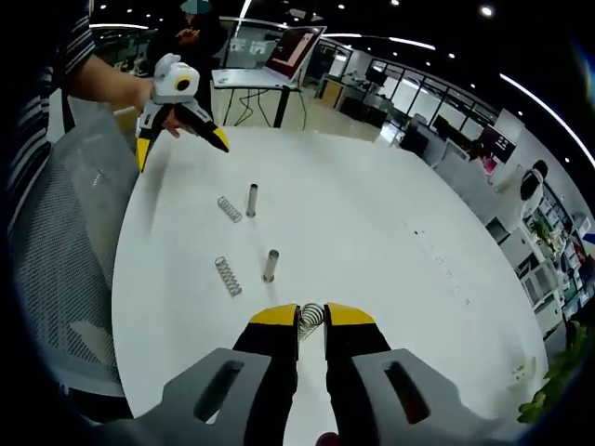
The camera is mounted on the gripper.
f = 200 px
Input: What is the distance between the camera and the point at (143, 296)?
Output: Approximately 6.7 inches
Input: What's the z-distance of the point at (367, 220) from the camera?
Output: Approximately 15.5 inches
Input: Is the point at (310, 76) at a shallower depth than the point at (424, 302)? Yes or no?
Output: No
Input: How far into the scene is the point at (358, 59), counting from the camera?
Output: Approximately 157.0 inches
